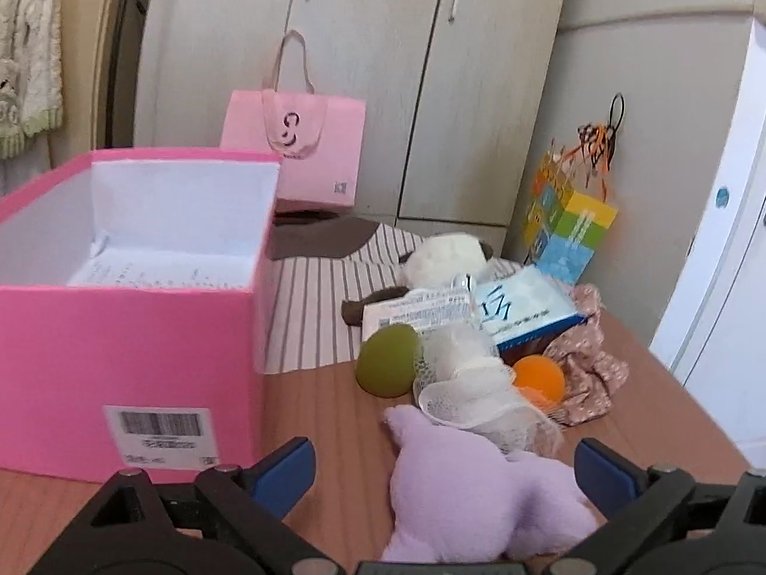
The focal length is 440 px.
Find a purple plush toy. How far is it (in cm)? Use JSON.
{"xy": [466, 504], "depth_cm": 18.1}
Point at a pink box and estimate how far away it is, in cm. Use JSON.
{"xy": [81, 365], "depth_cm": 12.8}
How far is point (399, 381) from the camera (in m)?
0.276
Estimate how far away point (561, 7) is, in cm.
98.7
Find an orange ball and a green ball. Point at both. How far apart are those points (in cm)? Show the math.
Orange ball: pixel (539, 376), depth ~ 28.2 cm
Green ball: pixel (385, 371), depth ~ 27.1 cm
Gap across the image ~ 9.9 cm
Depth gap = 28.2 - 27.1 = 1.1 cm
Straight-line distance = sqrt(gap across the image**2 + depth gap**2) = sqrt(9.9**2 + 1.1**2) = 10.0 cm
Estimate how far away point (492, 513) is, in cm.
18.1
